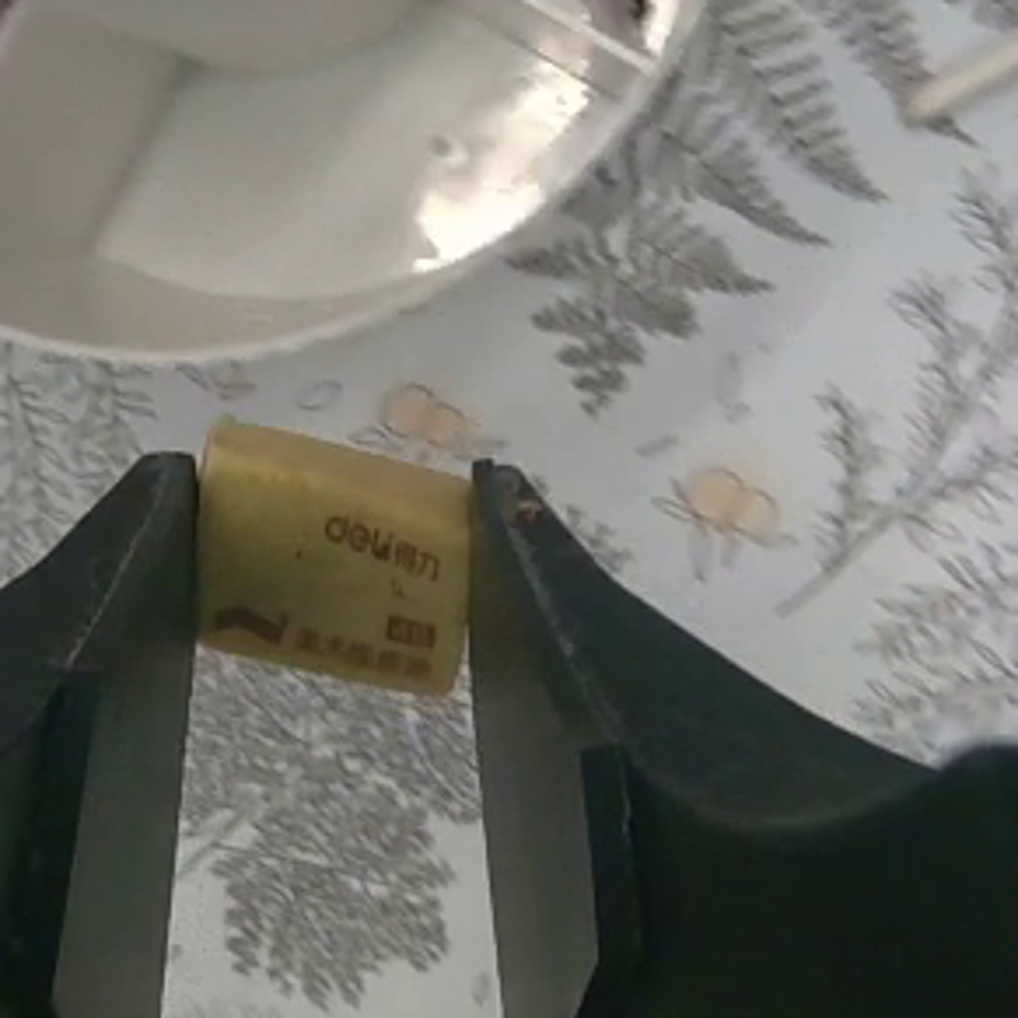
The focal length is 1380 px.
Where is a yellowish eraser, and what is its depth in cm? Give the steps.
Pixel: (337, 550)
Opposite edges: (310, 671), (354, 448)
Apparent size = √((354 - 310)² + (671 - 448)²) = 227 px
Actual size ≈ 2.4 cm
Distance = focal length × actual size / apparent size = 1380 × 2.4 / 227 = 14.6 cm
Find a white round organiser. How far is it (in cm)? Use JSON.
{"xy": [134, 201], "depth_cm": 24.6}
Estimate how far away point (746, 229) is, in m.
0.252
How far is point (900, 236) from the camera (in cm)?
24.7
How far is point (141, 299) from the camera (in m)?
0.215
